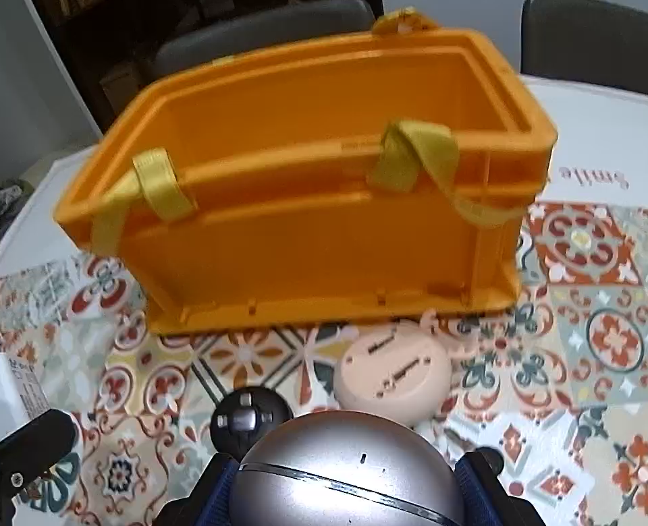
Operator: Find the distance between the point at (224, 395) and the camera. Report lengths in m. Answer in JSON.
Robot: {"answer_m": 0.279}
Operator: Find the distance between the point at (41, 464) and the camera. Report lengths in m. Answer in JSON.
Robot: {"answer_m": 0.108}
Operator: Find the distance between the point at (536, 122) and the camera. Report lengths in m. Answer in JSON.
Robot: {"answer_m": 0.185}
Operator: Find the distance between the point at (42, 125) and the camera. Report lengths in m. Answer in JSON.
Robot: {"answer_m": 1.375}
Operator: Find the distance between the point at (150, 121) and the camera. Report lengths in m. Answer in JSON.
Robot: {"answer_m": 0.321}
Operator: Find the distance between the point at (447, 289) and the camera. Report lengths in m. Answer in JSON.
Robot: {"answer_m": 0.278}
